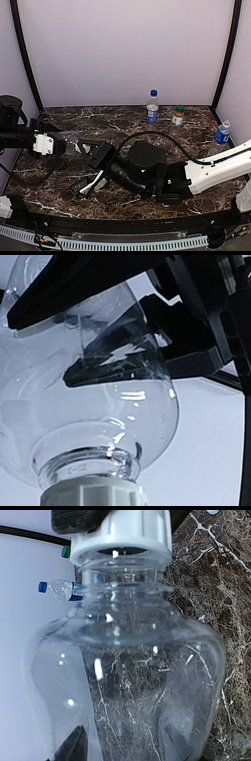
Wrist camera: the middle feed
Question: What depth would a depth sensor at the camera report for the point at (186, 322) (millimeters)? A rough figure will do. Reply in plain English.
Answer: The camera sees the point at (186, 322) at a depth of 161 mm.

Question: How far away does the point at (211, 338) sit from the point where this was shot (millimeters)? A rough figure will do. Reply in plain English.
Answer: From the lens, the point at (211, 338) is about 151 mm away.

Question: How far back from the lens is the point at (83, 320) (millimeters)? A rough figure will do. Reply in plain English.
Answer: The distance from the camera to the point at (83, 320) is 125 mm.

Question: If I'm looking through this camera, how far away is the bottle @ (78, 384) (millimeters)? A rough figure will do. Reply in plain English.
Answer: From the lens, the bottle @ (78, 384) is about 106 mm away.

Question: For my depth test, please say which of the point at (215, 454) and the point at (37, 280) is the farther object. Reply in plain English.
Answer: For the point at (215, 454) versus the point at (37, 280), the deeper object is the point at (215, 454).

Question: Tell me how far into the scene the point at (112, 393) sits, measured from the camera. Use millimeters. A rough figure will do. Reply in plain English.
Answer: Along the camera's viewing axis, the point at (112, 393) is 106 mm out.

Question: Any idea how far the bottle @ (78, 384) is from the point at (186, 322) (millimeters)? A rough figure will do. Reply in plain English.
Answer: The distance of the bottle @ (78, 384) from the point at (186, 322) is about 77 mm.

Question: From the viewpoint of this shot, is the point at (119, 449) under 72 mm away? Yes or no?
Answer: No.

